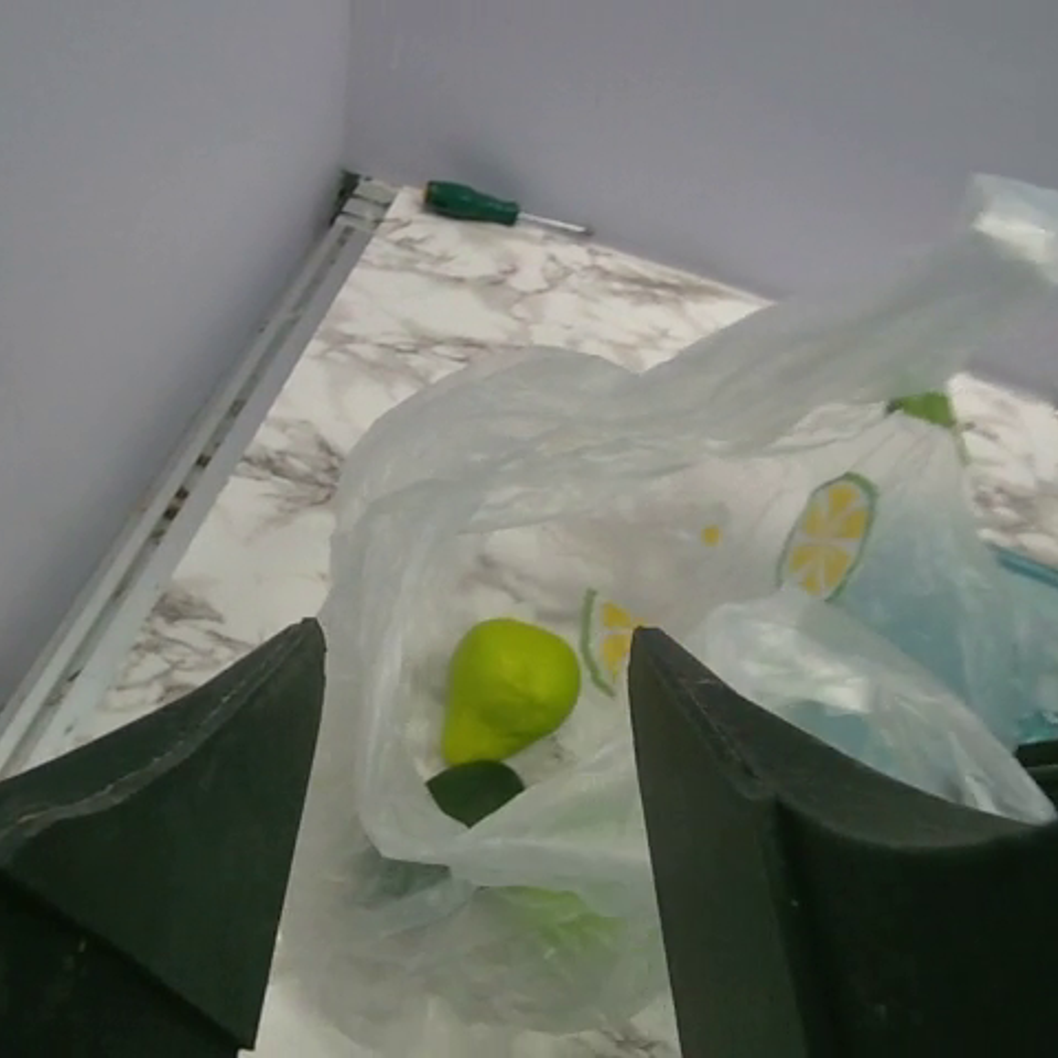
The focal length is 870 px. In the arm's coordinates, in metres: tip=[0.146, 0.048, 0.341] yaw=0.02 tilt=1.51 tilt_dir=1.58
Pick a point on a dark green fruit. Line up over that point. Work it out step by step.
Dark green fruit: at (470, 790)
Spot straight below the gripper: (359, 984)
Error right in the image ≈ 0.044 m
Error up in the image ≈ 0.082 m
Image right, in the arm's axes = (cos(yaw), sin(yaw)) = (cos(0.02), sin(0.02)) = (1.000, 0.020)
Image up, in the arm's axes = (-sin(yaw), cos(yaw)) = (-0.020, 1.000)
Move = error right · image right + error up · image up = 0.044 · (1.000, 0.020) + 0.082 · (-0.020, 1.000) = (0.042, 0.083) m
Target = tip + move = (0.146, 0.048) + (0.042, 0.083) = (0.188, 0.131) m
Distance to move = √(0.042² + 0.083²) = 0.093 m
Lined up already (within 0.02 m)? 0.093 ≥ 0.02, so no
